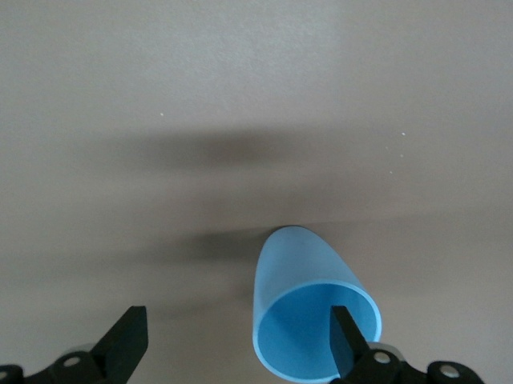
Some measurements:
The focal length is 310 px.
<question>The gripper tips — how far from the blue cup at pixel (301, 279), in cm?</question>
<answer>Roughly 4.4 cm</answer>
